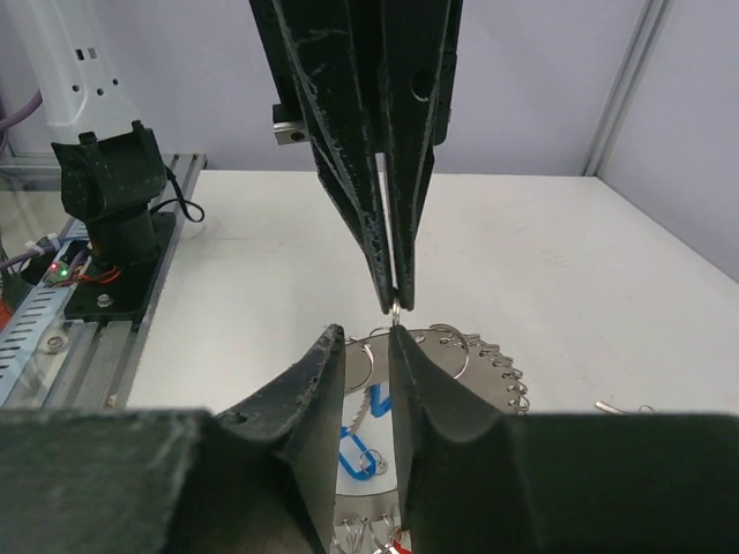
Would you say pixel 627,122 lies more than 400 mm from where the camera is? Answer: Yep.
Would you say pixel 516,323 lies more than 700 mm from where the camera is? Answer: Nope.
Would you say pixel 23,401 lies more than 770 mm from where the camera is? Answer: Nope.
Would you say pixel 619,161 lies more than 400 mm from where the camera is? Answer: Yep.
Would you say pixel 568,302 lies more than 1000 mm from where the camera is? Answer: Nope.
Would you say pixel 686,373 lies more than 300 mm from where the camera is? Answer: Yep.
